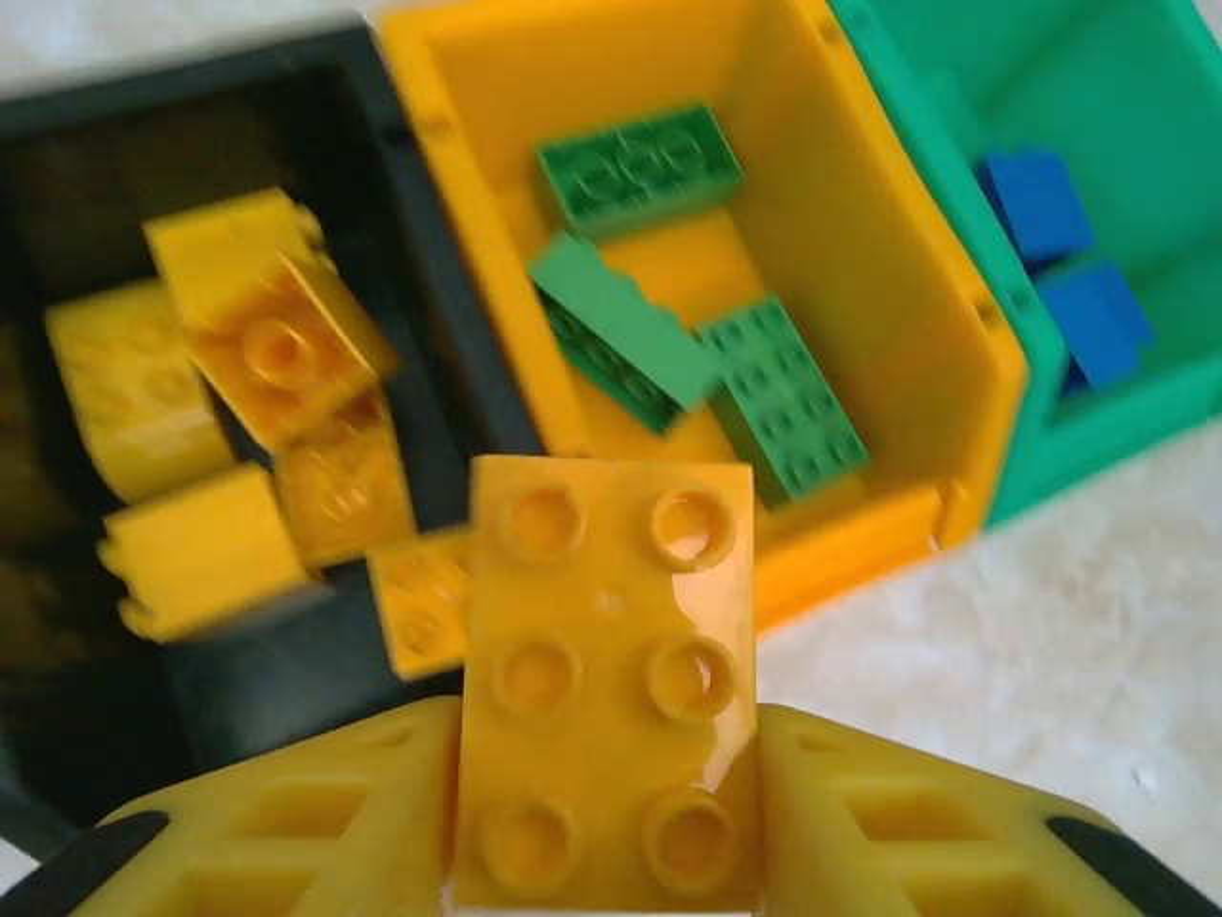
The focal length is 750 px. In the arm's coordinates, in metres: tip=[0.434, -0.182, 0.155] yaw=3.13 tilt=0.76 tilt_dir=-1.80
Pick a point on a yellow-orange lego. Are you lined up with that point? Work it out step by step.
Yellow-orange lego: pixel (608, 667)
Spot straight below the gripper: (604, 739)
Gap right in the picture: about -0.002 m
Gap up in the picture: about 0.009 m
Picture right, in the arm's axes = (cos(yaw), sin(yaw)) = (cos(3.13), sin(3.13)) = (-1.000, 0.012)
Picture up, in the arm's axes = (-sin(yaw), cos(yaw)) = (-0.012, -1.000)
Move = gap right * picture right + gap up * picture up = -0.002 * (-1.000, 0.012) + 0.009 * (-0.012, -1.000) = (0.002, -0.009) m
Target = tip + move = (0.434, -0.182) + (0.002, -0.009) = (0.436, -0.191) m
Length of the move = sqrt(0.002^2 + (-0.009)^2) = 0.009 m
Lined up (within 0.02 m)? 0.009 < 0.02, so yes
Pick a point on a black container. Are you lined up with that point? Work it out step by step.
Black container: pixel (209, 96)
Spot straight below the gripper: (604, 739)
Gap right in the picture: about -0.082 m
Gap up in the picture: about 0.136 m
Picture right, in the arm's axes = (cos(yaw), sin(yaw)) = (cos(3.13), sin(3.13)) = (-1.000, 0.012)
Picture up, in the arm's axes = (-sin(yaw), cos(yaw)) = (-0.012, -1.000)
Move = gap right * picture right + gap up * picture up = -0.082 * (-1.000, 0.012) + 0.136 * (-0.012, -1.000) = (0.080, -0.137) m
Target = tip + move = (0.434, -0.182) + (0.080, -0.137) = (0.514, -0.319) m
Length of the move = sqrt(0.080^2 + (-0.137)^2) = 0.159 m
Lined up (within 0.02 m)? 0.159 >= 0.02, so no
